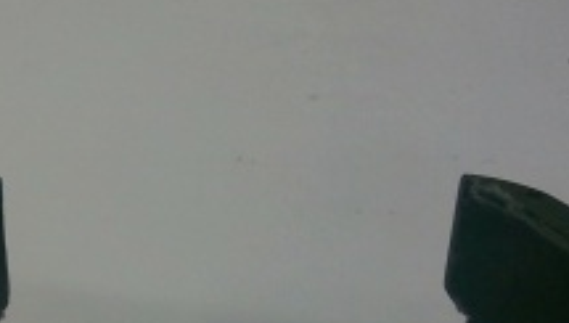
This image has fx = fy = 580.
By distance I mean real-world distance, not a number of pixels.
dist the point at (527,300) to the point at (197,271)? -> Approx. 5.3 inches.
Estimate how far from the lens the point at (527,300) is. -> Approx. 3.4 inches.
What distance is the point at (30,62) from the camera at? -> Approx. 11.2 inches.
